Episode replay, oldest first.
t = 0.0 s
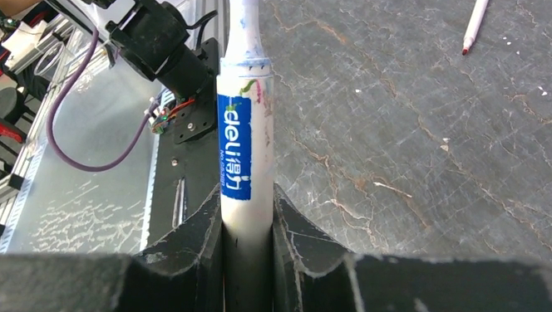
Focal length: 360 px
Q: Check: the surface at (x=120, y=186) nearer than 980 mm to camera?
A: yes
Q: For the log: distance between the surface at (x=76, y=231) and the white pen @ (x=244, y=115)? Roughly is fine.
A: 520 mm
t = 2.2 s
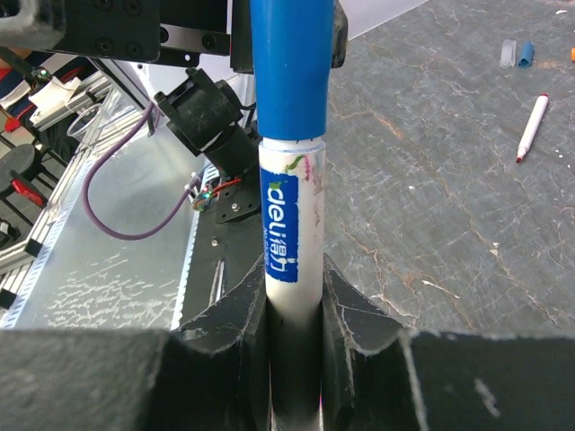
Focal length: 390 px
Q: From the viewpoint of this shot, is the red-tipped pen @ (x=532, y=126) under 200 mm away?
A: no
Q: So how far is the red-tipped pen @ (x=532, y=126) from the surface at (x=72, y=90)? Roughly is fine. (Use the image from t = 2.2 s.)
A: 1347 mm
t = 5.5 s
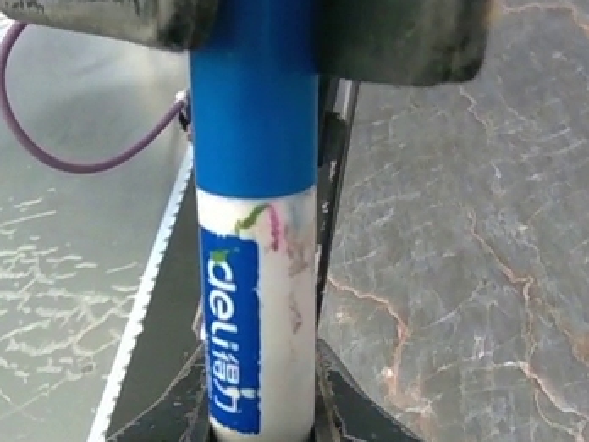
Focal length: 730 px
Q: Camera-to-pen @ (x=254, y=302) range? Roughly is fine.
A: 91 mm
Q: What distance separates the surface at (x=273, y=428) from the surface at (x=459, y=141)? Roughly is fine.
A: 372 mm
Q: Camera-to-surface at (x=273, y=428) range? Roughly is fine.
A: 98 mm
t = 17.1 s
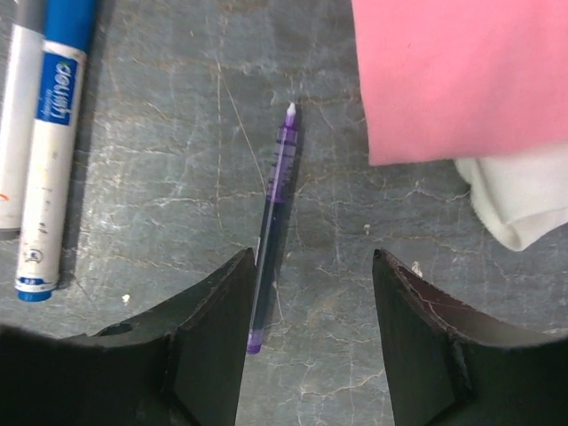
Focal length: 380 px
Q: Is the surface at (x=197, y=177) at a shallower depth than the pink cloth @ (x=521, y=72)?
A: no
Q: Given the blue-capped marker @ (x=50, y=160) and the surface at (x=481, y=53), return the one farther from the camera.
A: the blue-capped marker @ (x=50, y=160)
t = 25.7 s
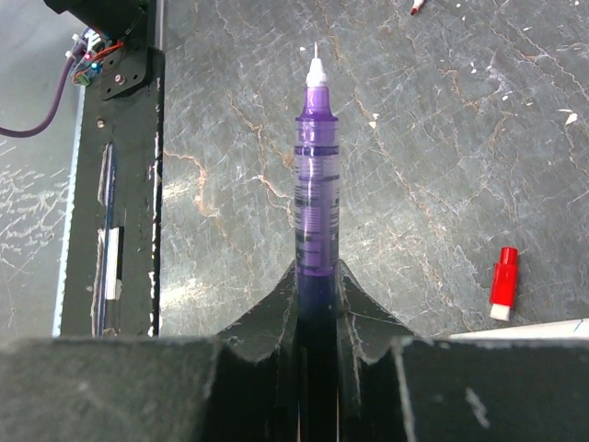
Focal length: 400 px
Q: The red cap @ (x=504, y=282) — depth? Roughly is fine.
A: 212 mm
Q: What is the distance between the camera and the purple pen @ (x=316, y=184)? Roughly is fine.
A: 94 mm
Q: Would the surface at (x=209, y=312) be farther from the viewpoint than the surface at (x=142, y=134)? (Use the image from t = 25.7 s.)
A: no
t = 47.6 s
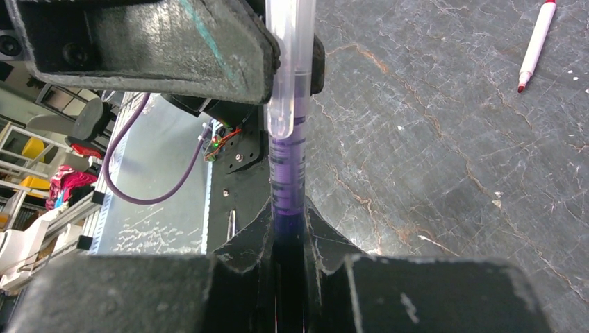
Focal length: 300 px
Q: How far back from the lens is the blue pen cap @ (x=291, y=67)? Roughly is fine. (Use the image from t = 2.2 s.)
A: 70 mm
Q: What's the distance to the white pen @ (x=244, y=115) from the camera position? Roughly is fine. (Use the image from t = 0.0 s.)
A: 87 mm
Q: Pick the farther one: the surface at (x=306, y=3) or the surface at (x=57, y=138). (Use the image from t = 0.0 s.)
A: the surface at (x=57, y=138)
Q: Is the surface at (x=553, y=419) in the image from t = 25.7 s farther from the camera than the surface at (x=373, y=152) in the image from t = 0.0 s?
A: no
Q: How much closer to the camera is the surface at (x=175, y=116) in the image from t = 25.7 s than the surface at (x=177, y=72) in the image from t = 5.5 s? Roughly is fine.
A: 234 mm
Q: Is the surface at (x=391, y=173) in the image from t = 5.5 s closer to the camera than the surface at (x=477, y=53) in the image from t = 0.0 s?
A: no
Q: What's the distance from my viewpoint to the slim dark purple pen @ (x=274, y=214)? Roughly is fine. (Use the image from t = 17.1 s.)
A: 181 mm
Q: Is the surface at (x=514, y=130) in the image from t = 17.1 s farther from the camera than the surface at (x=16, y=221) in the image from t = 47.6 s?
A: no
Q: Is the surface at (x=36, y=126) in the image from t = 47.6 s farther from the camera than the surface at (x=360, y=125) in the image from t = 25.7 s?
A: yes
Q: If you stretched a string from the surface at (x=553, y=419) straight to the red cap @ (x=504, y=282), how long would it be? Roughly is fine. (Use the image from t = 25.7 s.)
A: 208 mm
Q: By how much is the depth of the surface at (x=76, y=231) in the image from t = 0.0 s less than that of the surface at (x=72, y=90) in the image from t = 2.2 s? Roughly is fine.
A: 771 mm
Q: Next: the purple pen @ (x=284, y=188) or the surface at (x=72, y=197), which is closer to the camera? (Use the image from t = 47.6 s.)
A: the purple pen @ (x=284, y=188)
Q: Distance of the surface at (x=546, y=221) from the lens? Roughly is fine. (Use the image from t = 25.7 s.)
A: 222 mm
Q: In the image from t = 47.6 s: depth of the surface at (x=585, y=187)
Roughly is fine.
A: 196 mm
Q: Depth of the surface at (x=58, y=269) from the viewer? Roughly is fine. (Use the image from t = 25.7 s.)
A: 418 mm
